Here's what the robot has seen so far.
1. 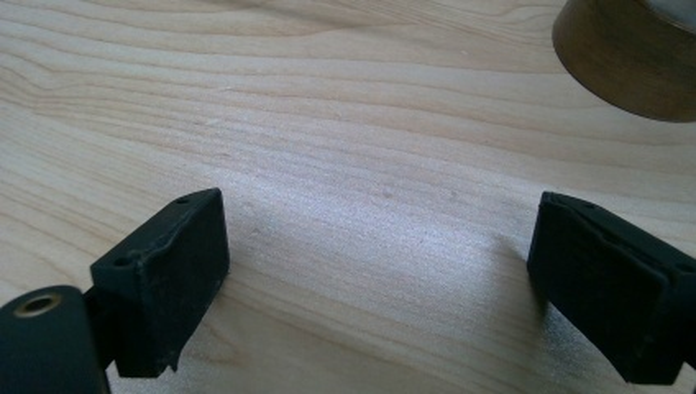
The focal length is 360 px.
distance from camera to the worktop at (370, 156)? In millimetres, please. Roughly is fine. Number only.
116
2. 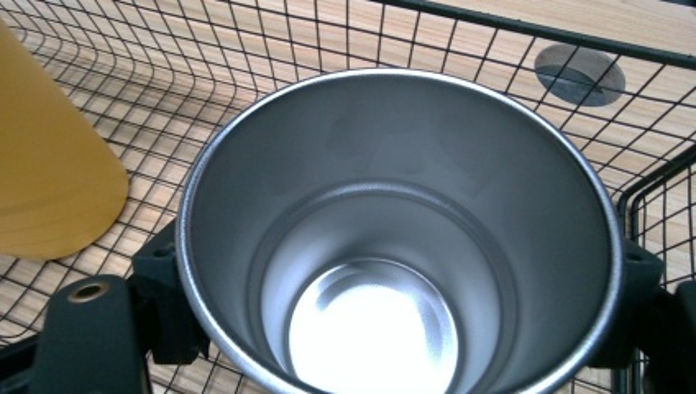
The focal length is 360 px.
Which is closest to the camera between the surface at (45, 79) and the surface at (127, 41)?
surface at (45, 79)
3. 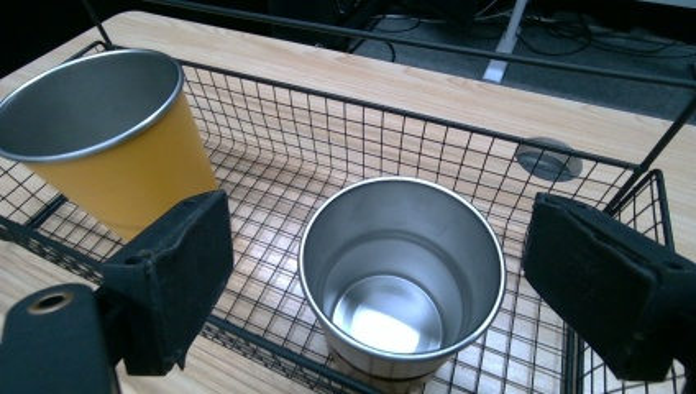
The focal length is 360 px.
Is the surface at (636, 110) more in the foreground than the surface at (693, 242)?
No.
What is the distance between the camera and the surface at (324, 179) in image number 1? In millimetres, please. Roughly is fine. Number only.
112
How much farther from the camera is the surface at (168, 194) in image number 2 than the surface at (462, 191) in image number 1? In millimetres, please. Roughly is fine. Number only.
62
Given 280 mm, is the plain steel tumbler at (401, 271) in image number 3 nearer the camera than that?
Yes.
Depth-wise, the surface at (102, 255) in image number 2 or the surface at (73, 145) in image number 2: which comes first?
surface at (73, 145) in image number 2
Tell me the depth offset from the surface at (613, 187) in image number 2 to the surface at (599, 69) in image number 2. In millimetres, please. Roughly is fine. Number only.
35
